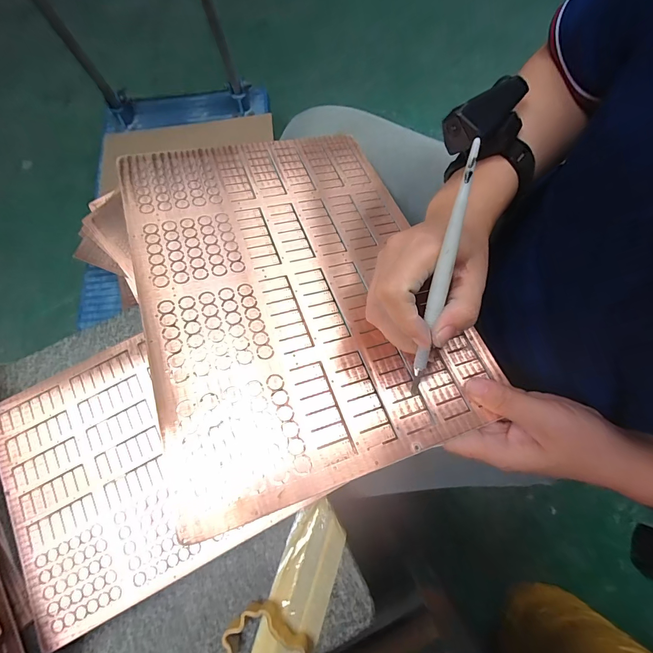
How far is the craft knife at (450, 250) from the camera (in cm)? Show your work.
Opposite edges: (477, 137), (412, 395)
Real size across the view ≈ 15.9 cm
Apparent size = √((477 − 412)² + (395 − 137)²) = 266 px
Focal length ≈ 350 px
Distance from the camera = focal length × real size ÷ apparent size = 350 × 15.9 ÷ 266 = 20.9 cm
